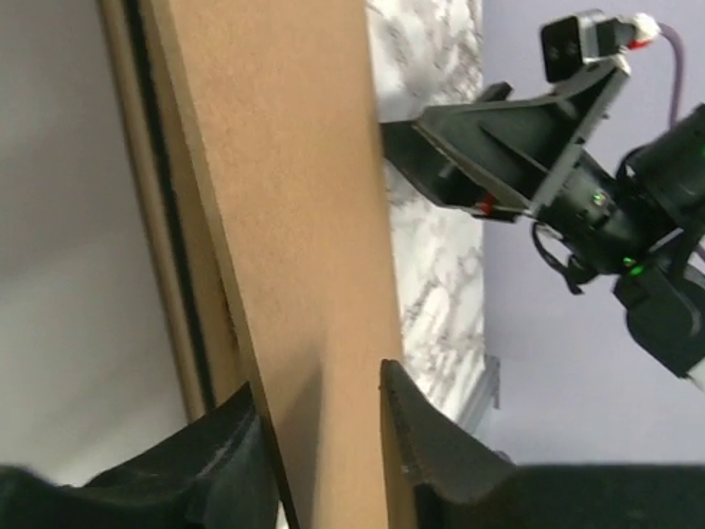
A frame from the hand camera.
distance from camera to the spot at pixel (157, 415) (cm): 23.6
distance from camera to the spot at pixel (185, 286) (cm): 22.9
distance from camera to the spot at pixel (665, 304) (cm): 37.5
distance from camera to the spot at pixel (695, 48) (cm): 53.2
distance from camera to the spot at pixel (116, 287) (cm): 20.9
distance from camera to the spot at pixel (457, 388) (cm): 65.7
